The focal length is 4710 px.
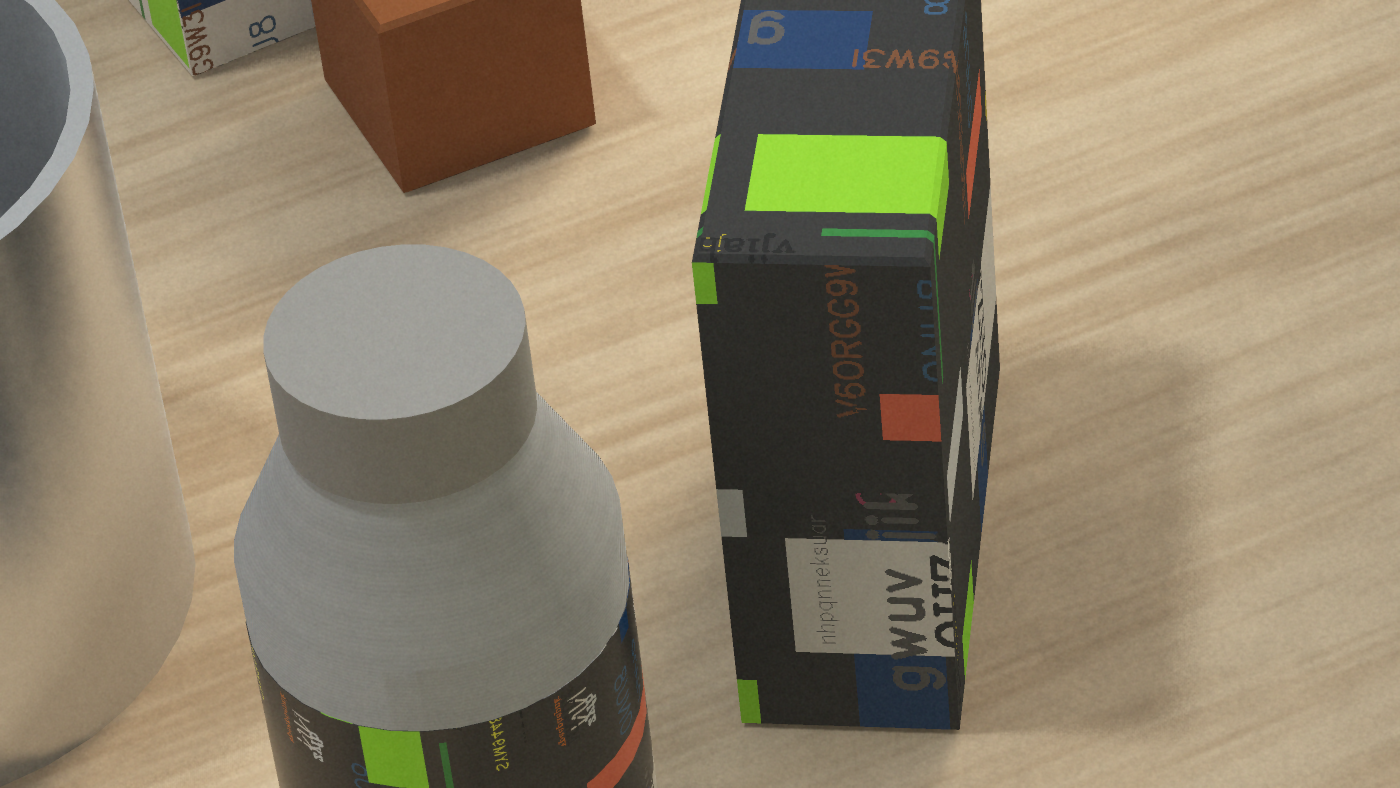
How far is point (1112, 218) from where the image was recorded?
69.8 centimetres

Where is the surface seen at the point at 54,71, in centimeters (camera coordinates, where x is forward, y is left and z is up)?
(61.9, 8.5, 4.2)

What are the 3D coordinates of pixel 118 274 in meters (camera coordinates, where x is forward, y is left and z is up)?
(0.612, 0.076, 0.016)

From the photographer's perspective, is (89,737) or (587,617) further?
(89,737)

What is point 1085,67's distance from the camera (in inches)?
28.53

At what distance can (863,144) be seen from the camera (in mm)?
585

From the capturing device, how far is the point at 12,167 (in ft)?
2.119

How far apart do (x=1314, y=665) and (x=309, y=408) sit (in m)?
0.164

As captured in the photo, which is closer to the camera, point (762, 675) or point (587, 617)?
point (587, 617)

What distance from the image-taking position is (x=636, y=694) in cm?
56.8

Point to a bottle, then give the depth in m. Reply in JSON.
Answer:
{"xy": [433, 546], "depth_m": 0.535}

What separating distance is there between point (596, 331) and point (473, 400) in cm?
16.3

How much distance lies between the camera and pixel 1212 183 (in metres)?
0.702

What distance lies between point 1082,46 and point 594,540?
0.679ft

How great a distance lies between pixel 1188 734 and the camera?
2.031ft

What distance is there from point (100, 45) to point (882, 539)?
8.05 inches

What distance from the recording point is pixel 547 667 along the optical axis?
545mm
